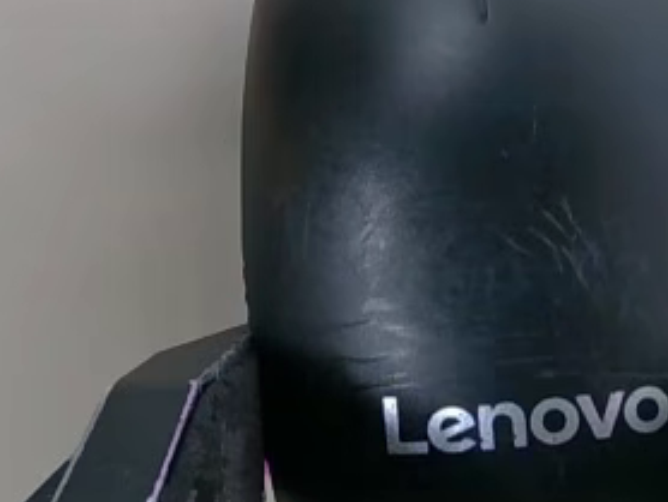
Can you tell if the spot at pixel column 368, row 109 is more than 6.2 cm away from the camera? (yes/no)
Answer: yes
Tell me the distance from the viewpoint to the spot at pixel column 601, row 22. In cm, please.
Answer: 9.6 cm
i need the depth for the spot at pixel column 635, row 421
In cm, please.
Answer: 8.0 cm
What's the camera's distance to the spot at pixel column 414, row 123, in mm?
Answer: 92 mm
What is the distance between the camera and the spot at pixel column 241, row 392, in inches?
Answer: 3.4 in
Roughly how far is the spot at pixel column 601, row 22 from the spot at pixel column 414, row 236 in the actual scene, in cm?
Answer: 3.1 cm
